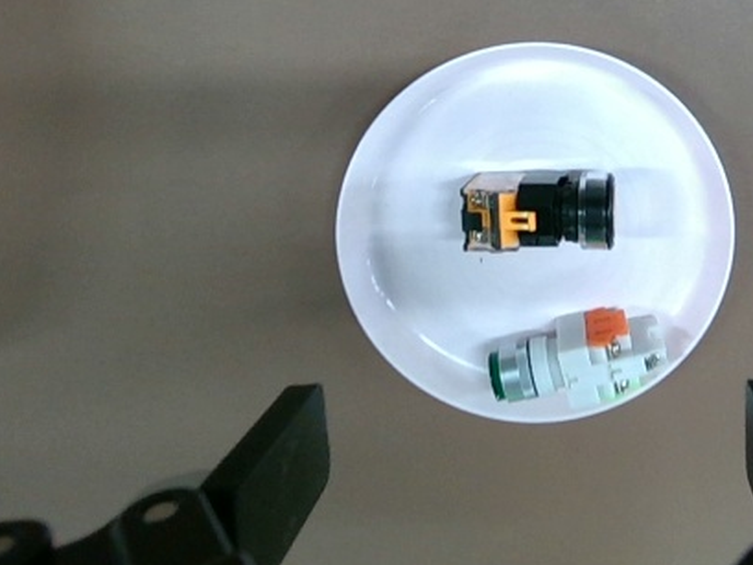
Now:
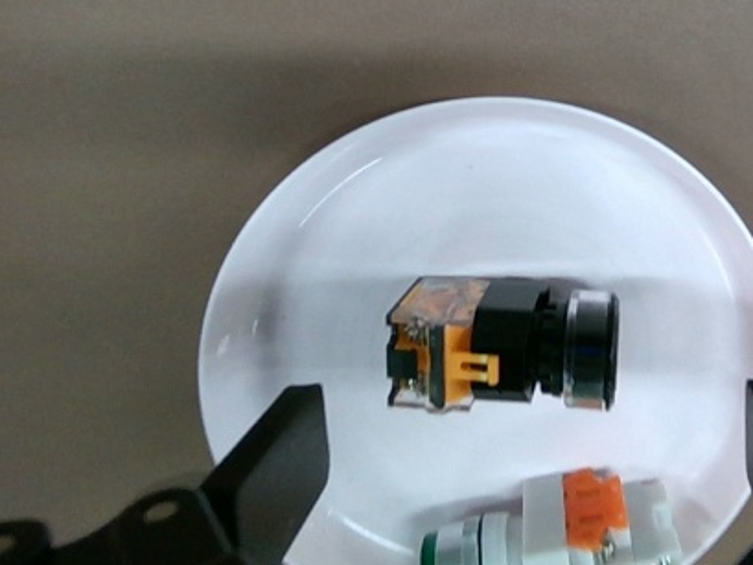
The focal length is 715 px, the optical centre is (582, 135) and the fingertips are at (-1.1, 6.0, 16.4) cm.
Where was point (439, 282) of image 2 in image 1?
[491, 174]
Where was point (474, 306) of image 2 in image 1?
[517, 183]
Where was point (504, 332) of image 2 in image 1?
[538, 197]
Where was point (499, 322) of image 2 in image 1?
[534, 191]
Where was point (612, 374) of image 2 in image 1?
[610, 224]
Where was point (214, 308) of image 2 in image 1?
[345, 193]
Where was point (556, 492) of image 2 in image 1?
[580, 321]
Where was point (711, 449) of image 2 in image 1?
[688, 290]
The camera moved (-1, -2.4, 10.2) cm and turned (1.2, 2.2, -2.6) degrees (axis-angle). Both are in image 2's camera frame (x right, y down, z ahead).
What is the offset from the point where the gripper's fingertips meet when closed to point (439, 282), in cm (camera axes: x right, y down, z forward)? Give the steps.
Match in image 1: (491, 174)
Lens distortion: small
Without the rotation = (491, 174) rotated by (-1.2, -2.2, 2.6) degrees = (461, 184)
Disparity in y = 184 - 282 = -98 px
Pixels from centre = 184 - 135 = 49 px
Depth = (focal length * move down - pixels from centre * move ahead) / disparity = (715 * (-2.4) - 49 * 10.2) / (-98) = (-1716 - 499.8) / (-98) = -2215.8 / (-98) = 22.6 cm
Right of the camera = (x - centre x) * depth / focal length = (439 - 582) * 22.6 / 715 = -4.5 cm
Down from the camera = (y - centre y) * depth / focal length = (282 - 135) * 22.6 / 715 = 4.6 cm
From the fingertips = (right, down, depth) - fingertips = (-4.5, 4.6, 22.6) - (-1.1, 6.0, 16.4) = (-3.4, -1.4, 6.2) cm
Would closing now pinch that exact spot? no
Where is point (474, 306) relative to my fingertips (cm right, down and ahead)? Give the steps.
Match in image 1: (517, 183)
Lens distortion: small
Without the rotation = (517, 183) rotated by (-1.2, -2.2, 2.6) degrees = (487, 195)
Disparity in y = 195 - 306 = -111 px
Pixels from centre = 195 - 135 = 60 px
Depth = (focal length * move down - pixels from centre * move ahead) / disparity = (715 * (-2.4) - 60 * 10.2) / (-111) = (-1716 - 612) / (-111) = -2328 / (-111) = 21.0 cm
Right of the camera = (x - centre x) * depth / focal length = (474 - 582) * 21.0 / 715 = -3.2 cm
Down from the camera = (y - centre y) * depth / focal length = (306 - 135) * 21.0 / 715 = 5.0 cm
From the fingertips = (right, down, depth) - fingertips = (-3.2, 5.0, 21.0) - (-1.1, 6.0, 16.4) = (-2.1, -1.0, 4.6) cm
Would closing now pinch that exact spot? no
